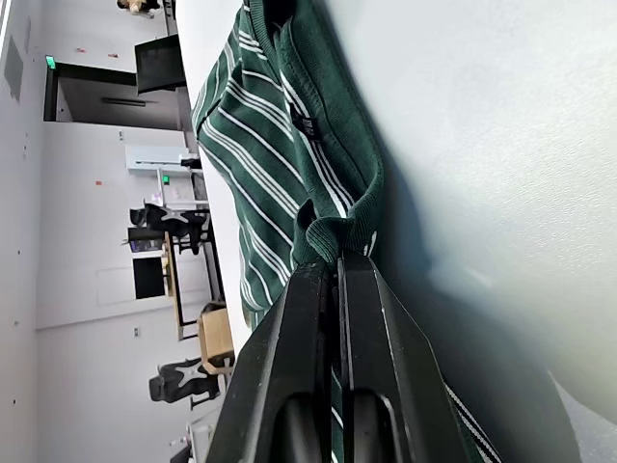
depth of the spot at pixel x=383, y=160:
12cm
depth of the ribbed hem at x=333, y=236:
9cm
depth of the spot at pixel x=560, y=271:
7cm
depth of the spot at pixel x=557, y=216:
7cm
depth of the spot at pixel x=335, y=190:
12cm
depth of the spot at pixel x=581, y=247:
7cm
